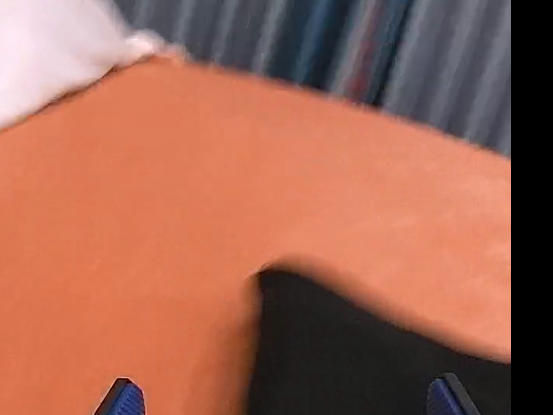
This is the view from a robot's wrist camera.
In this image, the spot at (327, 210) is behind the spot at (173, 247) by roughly 13 cm.
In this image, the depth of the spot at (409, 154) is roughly 83 cm.
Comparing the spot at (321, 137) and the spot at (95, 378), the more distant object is the spot at (321, 137).
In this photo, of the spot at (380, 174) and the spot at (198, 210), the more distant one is the spot at (380, 174).
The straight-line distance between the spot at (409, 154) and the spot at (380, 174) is 20 cm.
